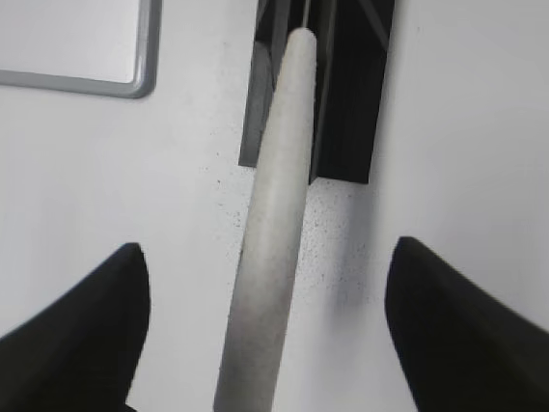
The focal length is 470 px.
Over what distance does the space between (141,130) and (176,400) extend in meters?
0.175

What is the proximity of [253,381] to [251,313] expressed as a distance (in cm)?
2.2

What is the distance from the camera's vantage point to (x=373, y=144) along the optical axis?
28.6 cm

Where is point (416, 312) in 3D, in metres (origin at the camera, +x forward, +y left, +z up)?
(0.103, -0.030, -0.023)

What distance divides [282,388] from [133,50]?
0.231 meters

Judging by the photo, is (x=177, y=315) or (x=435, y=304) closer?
(x=435, y=304)

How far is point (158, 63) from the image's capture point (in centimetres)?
29.5

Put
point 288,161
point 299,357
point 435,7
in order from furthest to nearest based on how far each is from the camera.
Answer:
point 299,357 > point 435,7 > point 288,161

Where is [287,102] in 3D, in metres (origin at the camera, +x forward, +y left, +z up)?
(0.151, -0.004, 0.033)

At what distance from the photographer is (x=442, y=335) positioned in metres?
0.091

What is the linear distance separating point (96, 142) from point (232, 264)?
0.118 meters

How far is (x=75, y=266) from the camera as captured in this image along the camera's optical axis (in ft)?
1.034

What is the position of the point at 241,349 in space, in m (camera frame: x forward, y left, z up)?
(0.154, 0.010, -0.046)

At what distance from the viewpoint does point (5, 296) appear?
12.70 inches

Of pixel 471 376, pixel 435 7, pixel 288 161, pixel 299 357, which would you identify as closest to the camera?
pixel 471 376

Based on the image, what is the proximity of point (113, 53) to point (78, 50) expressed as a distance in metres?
0.023

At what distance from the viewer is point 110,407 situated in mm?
98

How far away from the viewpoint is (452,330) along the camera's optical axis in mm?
86

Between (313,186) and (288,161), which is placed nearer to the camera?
(288,161)

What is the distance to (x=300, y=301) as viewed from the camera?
30.0 cm

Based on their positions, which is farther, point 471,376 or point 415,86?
point 415,86

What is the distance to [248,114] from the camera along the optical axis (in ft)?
0.951

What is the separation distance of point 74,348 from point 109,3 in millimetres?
268
